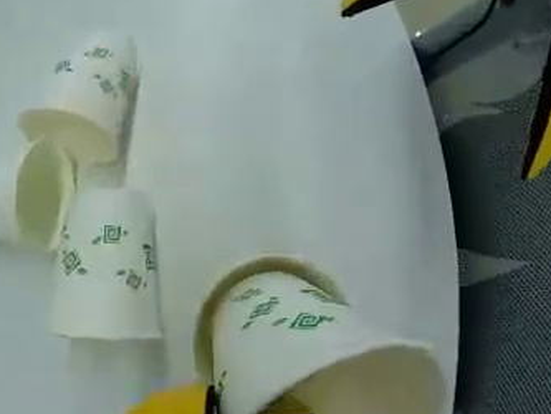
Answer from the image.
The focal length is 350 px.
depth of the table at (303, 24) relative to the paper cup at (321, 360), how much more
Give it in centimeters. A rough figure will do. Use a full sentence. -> Depth-wise, the table at (303, 24) exceeds the paper cup at (321, 360) by 22 cm.
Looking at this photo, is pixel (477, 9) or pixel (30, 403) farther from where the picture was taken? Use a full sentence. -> Of pixel (477, 9) and pixel (30, 403), the one with the larger depth is pixel (477, 9).
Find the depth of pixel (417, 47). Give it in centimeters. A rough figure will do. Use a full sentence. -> The camera is separated from pixel (417, 47) by 32 cm.
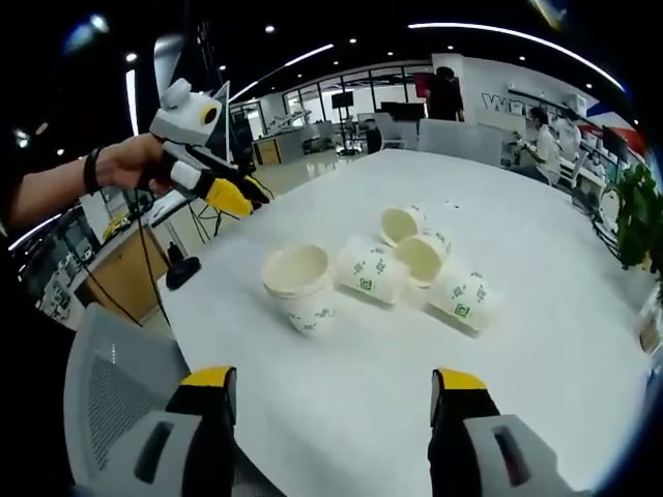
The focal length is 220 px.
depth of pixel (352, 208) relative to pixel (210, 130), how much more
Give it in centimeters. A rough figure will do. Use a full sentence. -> Depth-wise, pixel (352, 208) exceeds pixel (210, 130) by 29 cm.
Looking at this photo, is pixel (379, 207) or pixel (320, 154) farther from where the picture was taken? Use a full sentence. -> Of pixel (379, 207) and pixel (320, 154), the one with the larger depth is pixel (320, 154).
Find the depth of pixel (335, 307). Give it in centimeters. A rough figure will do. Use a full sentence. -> The camera is separated from pixel (335, 307) by 29 cm.
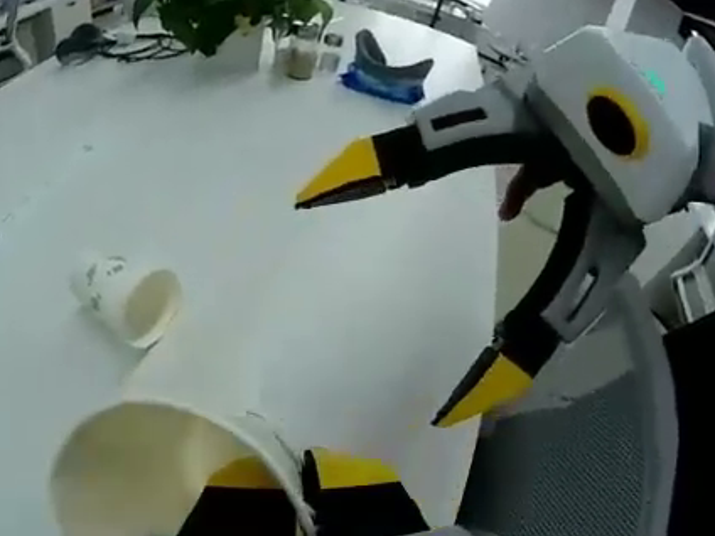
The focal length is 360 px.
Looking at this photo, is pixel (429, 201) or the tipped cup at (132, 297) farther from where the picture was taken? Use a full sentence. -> Of pixel (429, 201) and the tipped cup at (132, 297), the one with the larger depth is pixel (429, 201).
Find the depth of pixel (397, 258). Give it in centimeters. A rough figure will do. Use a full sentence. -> The camera is separated from pixel (397, 258) by 41 cm.
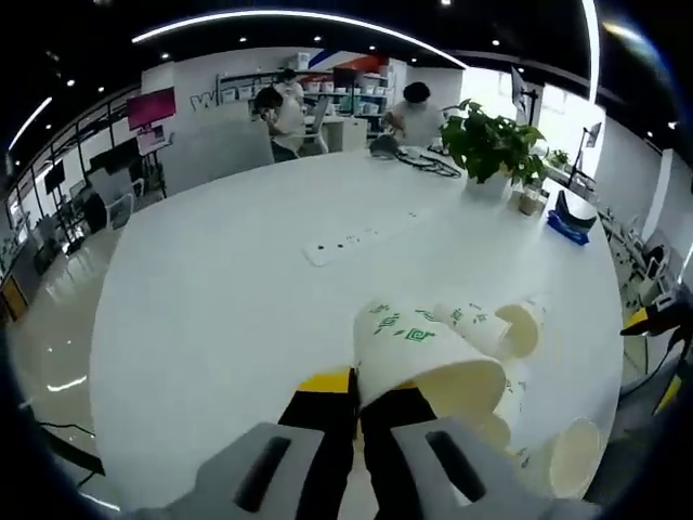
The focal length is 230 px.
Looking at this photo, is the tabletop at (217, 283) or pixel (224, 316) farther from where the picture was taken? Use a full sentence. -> Of the tabletop at (217, 283) and pixel (224, 316), the one with the larger depth is the tabletop at (217, 283).
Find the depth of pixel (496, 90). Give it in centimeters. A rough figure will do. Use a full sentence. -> The camera is separated from pixel (496, 90) by 338 cm.
